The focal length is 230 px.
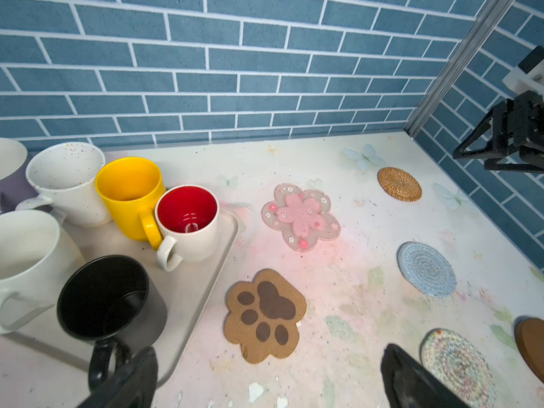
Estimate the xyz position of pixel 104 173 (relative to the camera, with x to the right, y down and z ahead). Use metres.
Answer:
(-0.228, -0.038, 0.312)

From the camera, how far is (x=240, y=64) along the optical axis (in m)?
0.470

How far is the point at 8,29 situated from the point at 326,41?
520 millimetres

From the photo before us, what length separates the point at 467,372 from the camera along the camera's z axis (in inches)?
13.11

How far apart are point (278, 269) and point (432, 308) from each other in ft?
0.898

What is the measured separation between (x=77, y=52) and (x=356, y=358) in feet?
2.030

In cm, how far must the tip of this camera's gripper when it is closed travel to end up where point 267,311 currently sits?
25.6

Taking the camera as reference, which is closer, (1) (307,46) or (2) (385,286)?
(2) (385,286)

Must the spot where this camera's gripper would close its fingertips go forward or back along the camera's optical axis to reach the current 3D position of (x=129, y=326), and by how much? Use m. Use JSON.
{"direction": "forward", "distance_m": 0.120}

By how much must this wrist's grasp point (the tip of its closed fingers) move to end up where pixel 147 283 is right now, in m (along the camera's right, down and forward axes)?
(-0.131, 0.022, 0.143)

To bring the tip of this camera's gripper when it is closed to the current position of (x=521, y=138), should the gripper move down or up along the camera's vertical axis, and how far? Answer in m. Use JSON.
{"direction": "up", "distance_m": 0.129}

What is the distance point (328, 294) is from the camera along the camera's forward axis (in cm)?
36.7

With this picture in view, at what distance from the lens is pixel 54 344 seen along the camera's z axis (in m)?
0.266

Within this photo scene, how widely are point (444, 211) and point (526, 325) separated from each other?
236mm

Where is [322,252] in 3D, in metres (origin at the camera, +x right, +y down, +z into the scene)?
(0.090, 0.084, 0.412)

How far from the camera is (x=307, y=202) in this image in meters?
0.475

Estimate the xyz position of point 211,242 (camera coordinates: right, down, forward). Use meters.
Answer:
(-0.091, 0.056, 0.339)

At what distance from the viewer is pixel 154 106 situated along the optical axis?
477 millimetres

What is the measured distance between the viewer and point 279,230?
42.3 cm

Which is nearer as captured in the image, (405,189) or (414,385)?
(414,385)

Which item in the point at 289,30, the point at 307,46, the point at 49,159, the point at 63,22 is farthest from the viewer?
the point at 307,46

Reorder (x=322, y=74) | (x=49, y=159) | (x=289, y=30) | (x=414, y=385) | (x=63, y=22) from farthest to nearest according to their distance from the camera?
(x=322, y=74)
(x=289, y=30)
(x=63, y=22)
(x=49, y=159)
(x=414, y=385)

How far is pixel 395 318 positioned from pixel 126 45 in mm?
609

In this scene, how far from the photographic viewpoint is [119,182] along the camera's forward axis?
1.101 ft

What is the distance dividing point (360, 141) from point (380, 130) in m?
0.143

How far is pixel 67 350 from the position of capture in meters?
0.265

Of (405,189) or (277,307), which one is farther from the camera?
(405,189)
